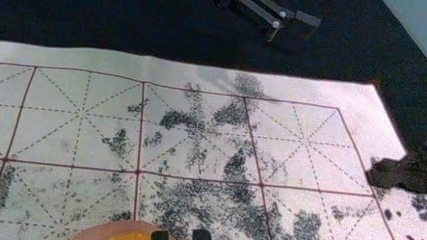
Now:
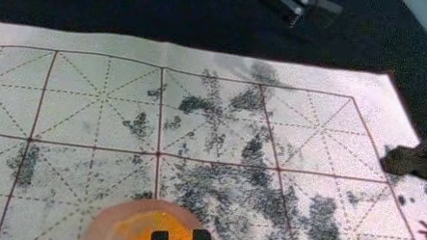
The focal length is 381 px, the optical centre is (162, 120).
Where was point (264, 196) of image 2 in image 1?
[247, 213]
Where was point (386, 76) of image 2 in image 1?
[371, 86]
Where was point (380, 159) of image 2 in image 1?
[366, 172]
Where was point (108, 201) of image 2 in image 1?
[85, 223]
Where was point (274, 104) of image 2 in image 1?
[258, 117]
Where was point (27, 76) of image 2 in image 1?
[4, 94]
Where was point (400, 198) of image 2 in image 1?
[386, 212]
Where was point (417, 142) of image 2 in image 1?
[404, 153]
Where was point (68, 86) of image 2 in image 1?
[47, 103]
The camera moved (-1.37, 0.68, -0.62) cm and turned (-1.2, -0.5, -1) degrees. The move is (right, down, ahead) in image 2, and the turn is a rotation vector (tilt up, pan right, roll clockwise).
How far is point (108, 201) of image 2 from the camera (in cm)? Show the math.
Same point in image 1: (85, 223)
Lens distortion: small
Corrected for the turn = (85, 223) rotated by (1.2, 0.5, 1) degrees = (87, 213)
Parallax in x = 87 - 108 = -21 px
Pixels from centre = 87 - 162 = -75 px
Depth = (focal length * move right - pixels from centre * move ahead) / parallax = (381 * (-1.37) - (-75) * (-0.62)) / (-21) = (-521.97 - 46.5) / (-21) = -568.47 / (-21) = 27.1 cm
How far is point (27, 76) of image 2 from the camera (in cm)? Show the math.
Same point in image 1: (4, 94)
Lens distortion: small
Corrected for the turn = (4, 94) rotated by (1.2, 0.5, 1) degrees = (8, 83)
Parallax in x = 8 - 27 = -19 px
Pixels from centre = 8 - 162 = -154 px
Depth = (focal length * move right - pixels from centre * move ahead) / parallax = (381 * (-1.37) - (-154) * (-0.62)) / (-19) = (-521.97 - 95.48) / (-19) = -617.45 / (-19) = 32.5 cm
